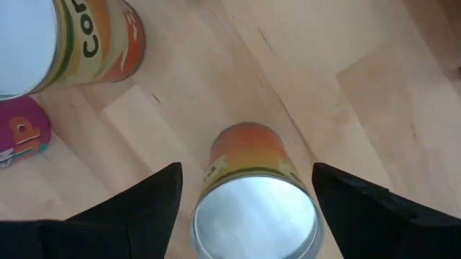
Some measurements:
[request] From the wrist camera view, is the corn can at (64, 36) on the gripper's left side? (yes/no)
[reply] yes
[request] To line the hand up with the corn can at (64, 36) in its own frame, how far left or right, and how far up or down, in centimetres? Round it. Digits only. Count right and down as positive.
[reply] [-8, -6]
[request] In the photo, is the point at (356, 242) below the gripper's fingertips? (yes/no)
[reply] yes
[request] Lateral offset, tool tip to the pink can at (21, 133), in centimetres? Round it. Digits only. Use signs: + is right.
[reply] -17
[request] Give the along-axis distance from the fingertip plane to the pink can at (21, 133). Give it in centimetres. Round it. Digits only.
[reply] 7
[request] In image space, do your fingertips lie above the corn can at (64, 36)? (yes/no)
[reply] no
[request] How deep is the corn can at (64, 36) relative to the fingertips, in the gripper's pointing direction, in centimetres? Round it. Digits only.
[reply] 1
